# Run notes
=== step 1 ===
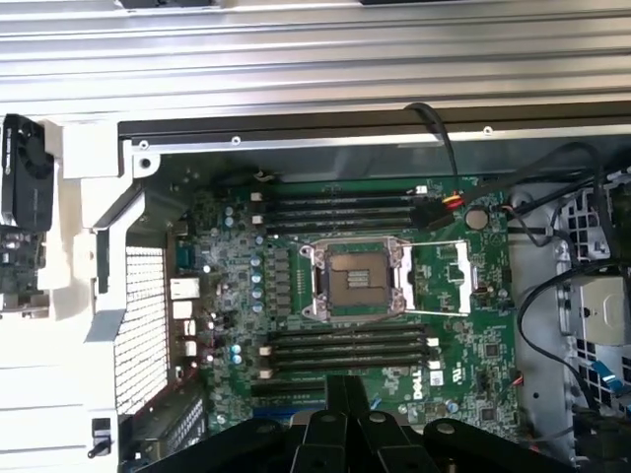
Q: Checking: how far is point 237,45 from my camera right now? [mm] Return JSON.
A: {"answer_mm": 388}
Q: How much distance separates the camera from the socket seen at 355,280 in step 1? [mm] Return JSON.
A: {"answer_mm": 359}
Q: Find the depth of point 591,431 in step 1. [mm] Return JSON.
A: {"answer_mm": 300}
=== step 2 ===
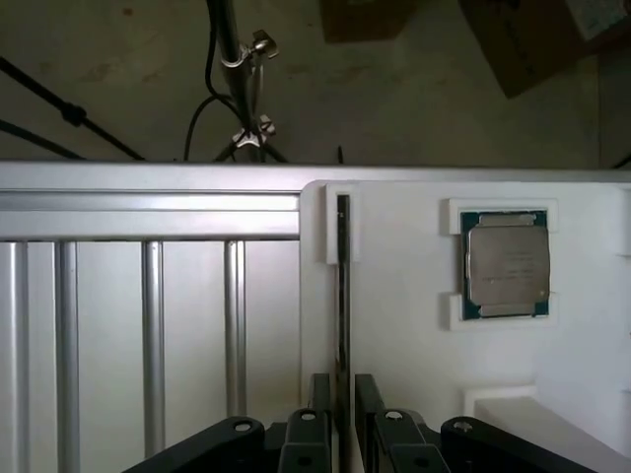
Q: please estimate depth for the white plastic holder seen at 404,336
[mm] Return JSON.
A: {"answer_mm": 194}
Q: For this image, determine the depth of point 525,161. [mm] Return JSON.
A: {"answer_mm": 1122}
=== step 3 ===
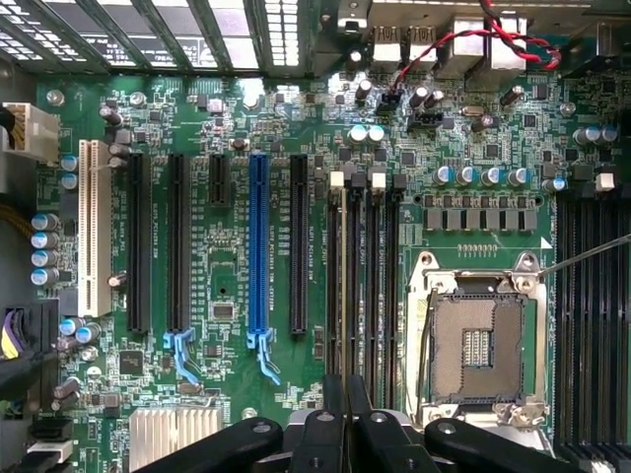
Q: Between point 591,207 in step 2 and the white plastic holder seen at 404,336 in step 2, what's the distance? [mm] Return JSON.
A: {"answer_mm": 123}
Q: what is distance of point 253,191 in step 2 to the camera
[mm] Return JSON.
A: {"answer_mm": 193}
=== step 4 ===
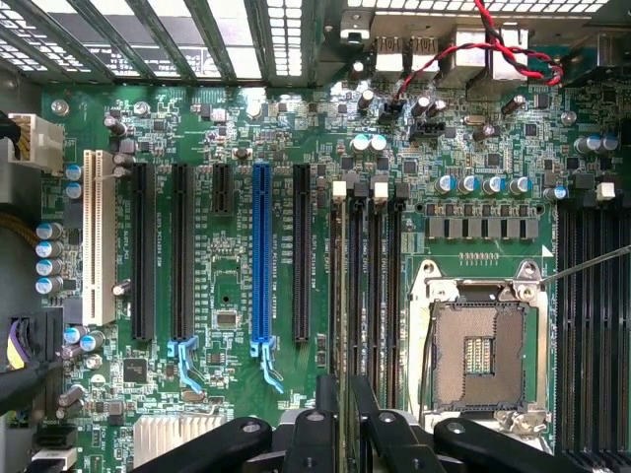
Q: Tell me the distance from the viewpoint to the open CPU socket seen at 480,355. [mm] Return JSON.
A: {"answer_mm": 210}
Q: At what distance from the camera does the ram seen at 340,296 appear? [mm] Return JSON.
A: {"answer_mm": 205}
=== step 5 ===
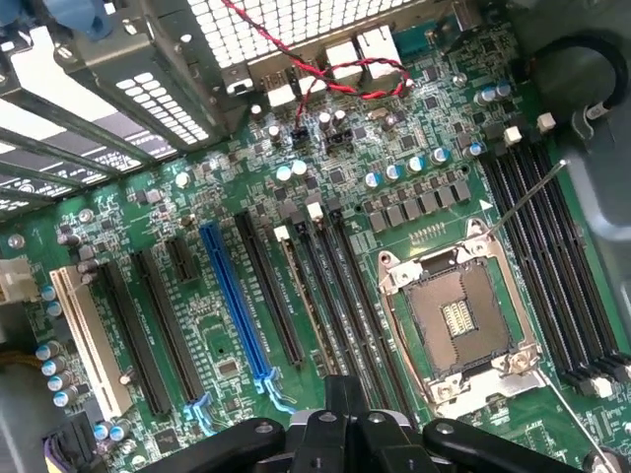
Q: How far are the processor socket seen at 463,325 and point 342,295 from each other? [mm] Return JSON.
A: {"answer_mm": 75}
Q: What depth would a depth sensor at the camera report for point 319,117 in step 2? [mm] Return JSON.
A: {"answer_mm": 1042}
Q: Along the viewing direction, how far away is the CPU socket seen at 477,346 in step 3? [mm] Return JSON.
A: {"answer_mm": 208}
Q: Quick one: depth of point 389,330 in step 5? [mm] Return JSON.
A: {"answer_mm": 226}
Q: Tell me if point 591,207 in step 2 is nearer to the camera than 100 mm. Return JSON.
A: {"answer": false}
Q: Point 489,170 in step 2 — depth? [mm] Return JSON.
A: {"answer_mm": 205}
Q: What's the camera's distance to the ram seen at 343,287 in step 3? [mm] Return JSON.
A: {"answer_mm": 200}
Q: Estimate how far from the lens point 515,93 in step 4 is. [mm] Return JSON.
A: {"answer_mm": 211}
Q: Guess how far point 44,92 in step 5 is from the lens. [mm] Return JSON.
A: {"answer_mm": 121}
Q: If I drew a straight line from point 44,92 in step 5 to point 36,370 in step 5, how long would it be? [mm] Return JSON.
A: {"answer_mm": 169}
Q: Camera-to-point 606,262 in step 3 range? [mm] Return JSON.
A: {"answer_mm": 208}
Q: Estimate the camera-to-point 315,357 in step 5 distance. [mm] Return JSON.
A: {"answer_mm": 225}
